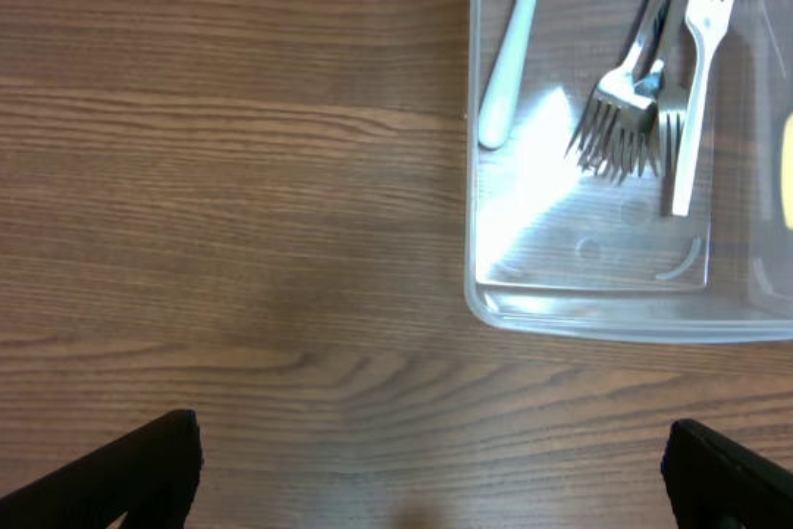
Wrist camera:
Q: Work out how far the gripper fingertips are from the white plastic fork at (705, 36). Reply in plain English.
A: From the fingertips, the distance to the white plastic fork at (705, 36) comes to 0.324 m.
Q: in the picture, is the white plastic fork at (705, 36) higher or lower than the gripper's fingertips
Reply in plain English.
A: The white plastic fork at (705, 36) is higher in the picture.
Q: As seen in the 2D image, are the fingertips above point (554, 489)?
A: Yes.
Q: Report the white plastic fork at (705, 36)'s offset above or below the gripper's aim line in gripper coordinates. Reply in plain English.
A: In the gripper's own frame, the vertical correction needed to align with the white plastic fork at (705, 36) is 0.072 m up.
